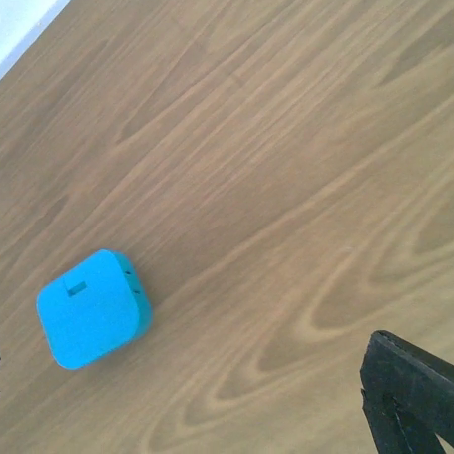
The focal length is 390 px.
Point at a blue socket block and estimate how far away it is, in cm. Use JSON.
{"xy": [93, 309], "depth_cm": 22.8}
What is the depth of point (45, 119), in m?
0.292
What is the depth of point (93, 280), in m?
0.232
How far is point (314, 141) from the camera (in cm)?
21.0
